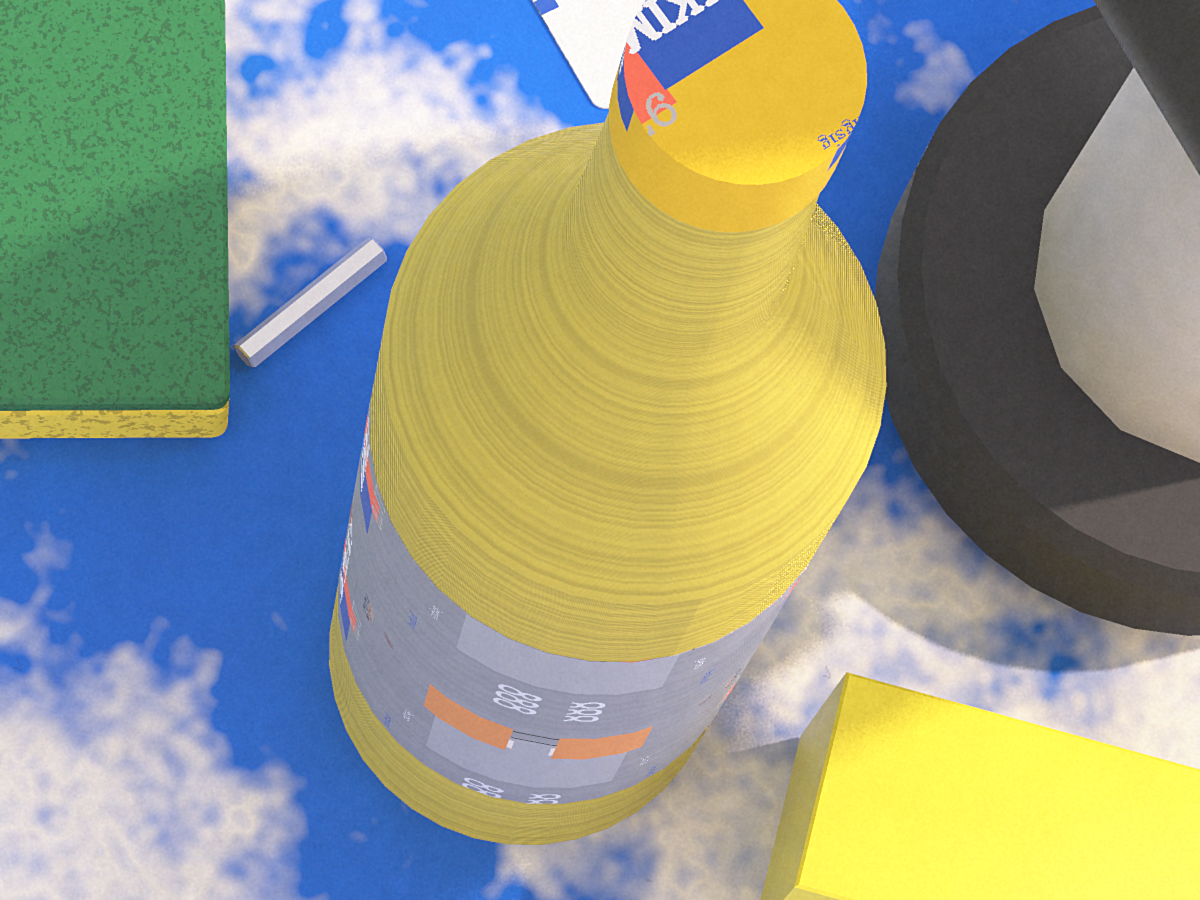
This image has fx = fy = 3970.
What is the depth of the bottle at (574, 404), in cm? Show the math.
Real size ≈ 7.4 cm
Endpoints: (376, 369), (869, 457)
Apparent size = sqrt((869 - 376)^2 + (457 - 369)^2) = 501 px
Depth = focal length * real size / apparent size = 3970 * 7.4 / 501 = 58.6 cm
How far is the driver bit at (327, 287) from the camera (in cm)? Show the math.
Real size ≈ 3.6 cm
Endpoints: (241, 358), (380, 246)
Apparent size = sqrt((380 - 241)^2 + (358 - 246)^2) = 179 px
Depth = focal length * real size / apparent size = 3970 * 3.6 / 179 = 79.8 cm
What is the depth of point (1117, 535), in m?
0.754
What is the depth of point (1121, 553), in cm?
75.3
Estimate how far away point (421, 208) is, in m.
0.795
